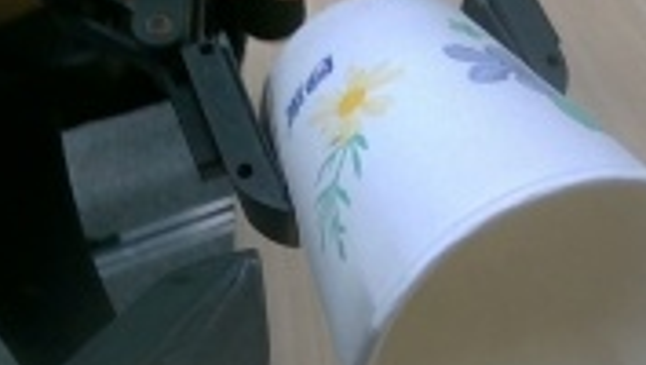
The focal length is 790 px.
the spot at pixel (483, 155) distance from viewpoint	4.2 inches
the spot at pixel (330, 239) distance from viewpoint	4.8 inches
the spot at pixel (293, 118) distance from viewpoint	5.8 inches
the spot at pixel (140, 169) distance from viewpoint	72.7 inches
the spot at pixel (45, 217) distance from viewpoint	18.5 inches
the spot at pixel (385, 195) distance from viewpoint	4.4 inches
